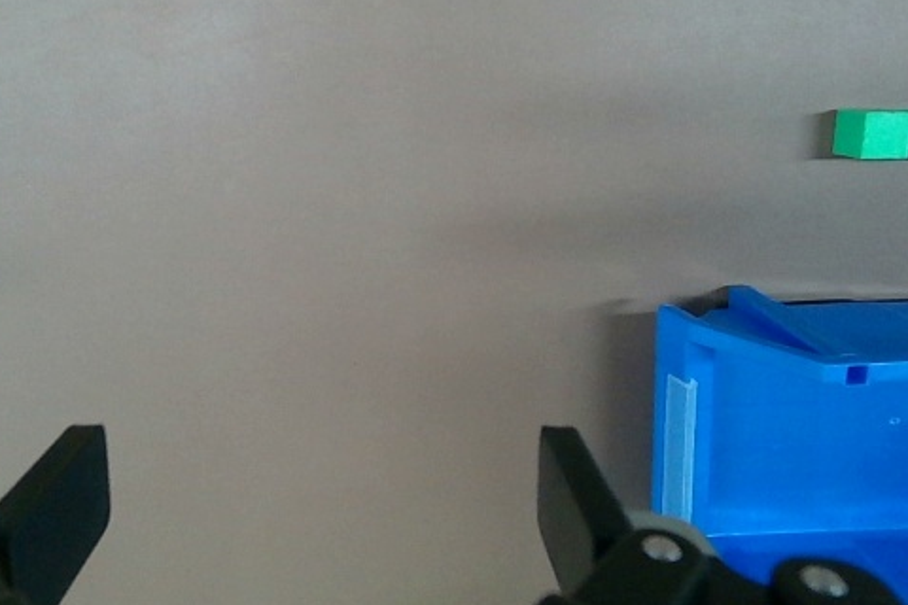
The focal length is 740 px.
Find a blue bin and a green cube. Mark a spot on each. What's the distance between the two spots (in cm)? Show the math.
Blue bin: pixel (812, 420), depth ≈ 59.7 cm
Green cube: pixel (867, 133), depth ≈ 53.0 cm
Gap across the image ≈ 23.0 cm
Depth gap = 59.7 − 53.0 = 6.7 cm
Straight-line distance = √(gap across the image² + depth gap²) = √(23.0² + 6.7²) = 24.0 cm
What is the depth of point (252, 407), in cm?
60.7
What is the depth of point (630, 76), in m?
0.557
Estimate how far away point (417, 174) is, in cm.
57.3
